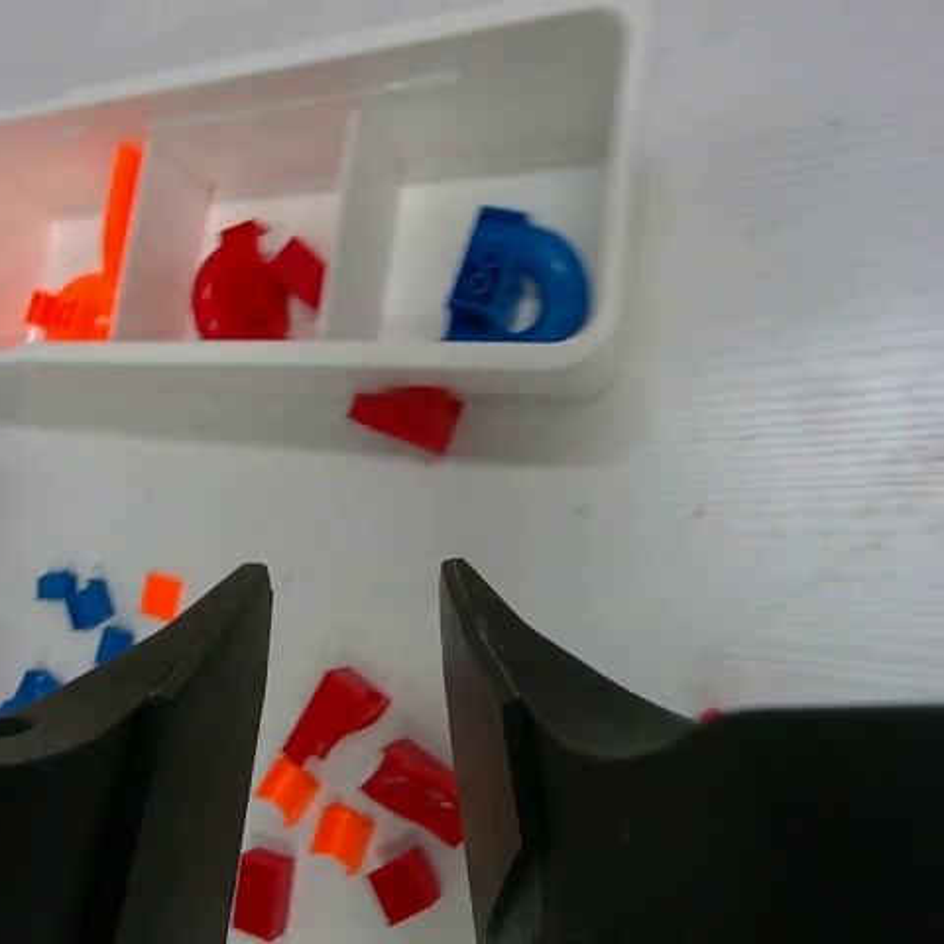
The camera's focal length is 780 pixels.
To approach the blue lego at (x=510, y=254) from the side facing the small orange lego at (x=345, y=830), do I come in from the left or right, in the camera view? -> Left.
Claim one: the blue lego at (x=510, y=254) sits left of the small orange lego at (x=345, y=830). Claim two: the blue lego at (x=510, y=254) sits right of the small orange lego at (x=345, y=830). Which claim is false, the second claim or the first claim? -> The first claim.
